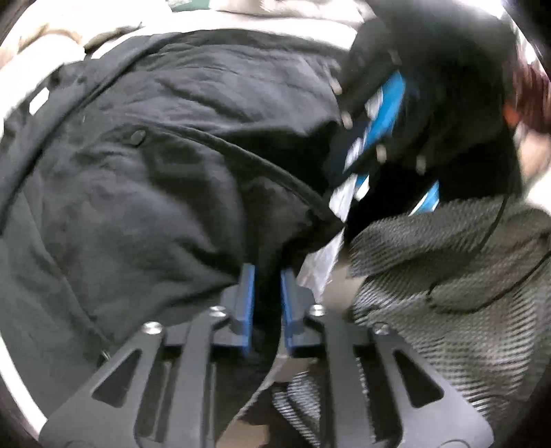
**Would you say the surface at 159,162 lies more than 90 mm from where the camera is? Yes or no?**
yes

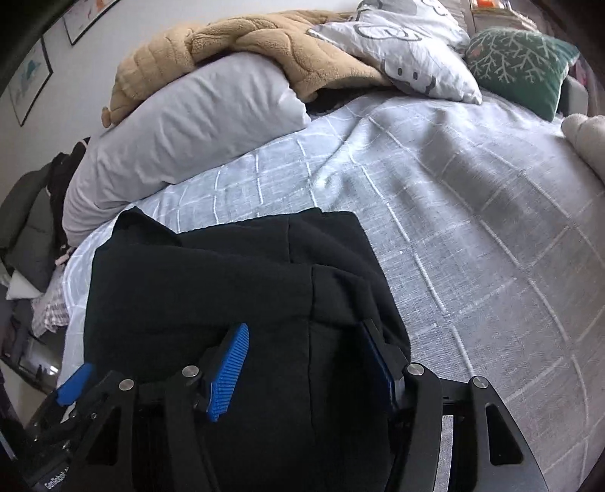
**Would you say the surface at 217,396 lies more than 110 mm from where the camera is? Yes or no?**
no

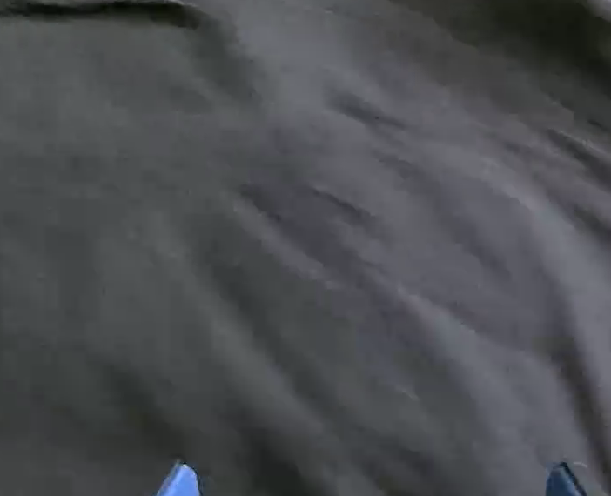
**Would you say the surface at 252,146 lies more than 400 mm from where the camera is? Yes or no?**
no

